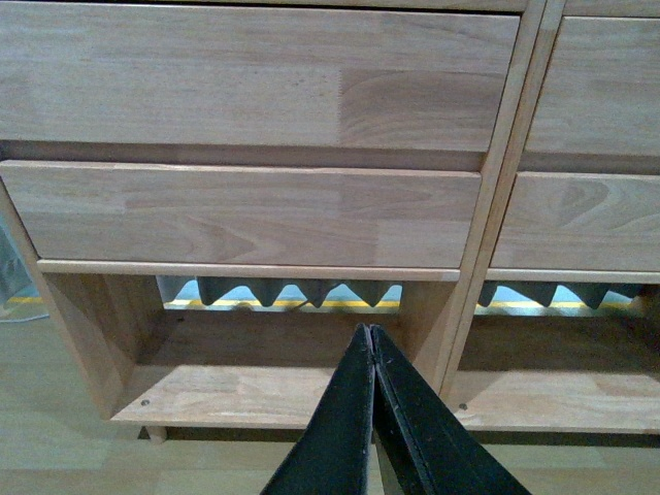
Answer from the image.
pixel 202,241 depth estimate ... 496 millimeters
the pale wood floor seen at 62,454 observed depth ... 790 millimeters
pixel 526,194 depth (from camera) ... 464 millimeters
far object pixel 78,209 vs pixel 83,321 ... pixel 83,321
